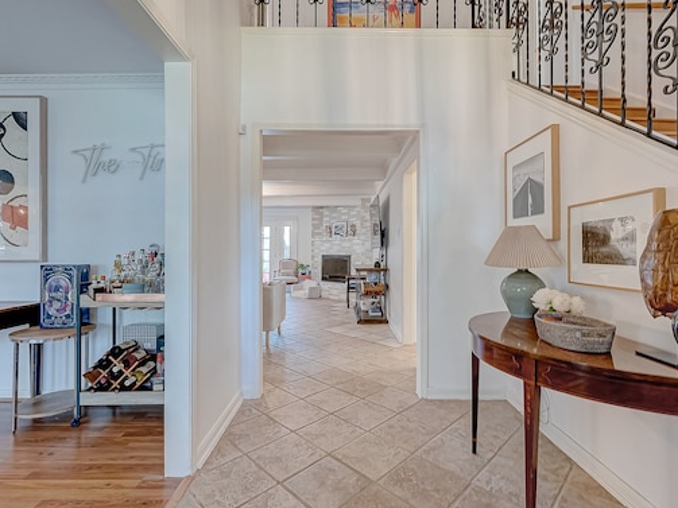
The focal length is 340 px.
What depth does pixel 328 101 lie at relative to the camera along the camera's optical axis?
2.66 meters

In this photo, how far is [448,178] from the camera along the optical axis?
2660 mm

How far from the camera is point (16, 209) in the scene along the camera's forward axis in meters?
2.62

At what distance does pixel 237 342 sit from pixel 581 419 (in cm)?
222

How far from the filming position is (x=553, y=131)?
6.52ft

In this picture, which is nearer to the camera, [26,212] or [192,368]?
[192,368]

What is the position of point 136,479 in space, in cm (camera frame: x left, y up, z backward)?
(104, -115, -176)

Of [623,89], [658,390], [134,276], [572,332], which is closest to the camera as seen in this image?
[658,390]

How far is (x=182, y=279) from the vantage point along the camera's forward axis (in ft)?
5.71

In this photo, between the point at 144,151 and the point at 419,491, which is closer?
the point at 419,491

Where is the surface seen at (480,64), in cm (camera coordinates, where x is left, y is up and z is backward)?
(-111, 149, -263)

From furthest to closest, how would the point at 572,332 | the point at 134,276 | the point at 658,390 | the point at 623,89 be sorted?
the point at 134,276 → the point at 623,89 → the point at 572,332 → the point at 658,390

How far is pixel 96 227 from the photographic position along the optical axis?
266 centimetres

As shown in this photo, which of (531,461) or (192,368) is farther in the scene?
(192,368)

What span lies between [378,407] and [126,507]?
1582 millimetres

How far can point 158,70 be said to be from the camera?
2566 millimetres

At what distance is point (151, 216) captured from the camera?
8.73 ft

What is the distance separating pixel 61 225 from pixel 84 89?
3.53 feet

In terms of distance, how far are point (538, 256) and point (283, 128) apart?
6.61 ft

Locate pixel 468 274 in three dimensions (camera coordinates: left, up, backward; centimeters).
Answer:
(-103, -16, -267)

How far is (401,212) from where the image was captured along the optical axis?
14.5 feet

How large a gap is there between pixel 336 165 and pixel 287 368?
3216 millimetres

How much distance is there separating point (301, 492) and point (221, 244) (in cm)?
147
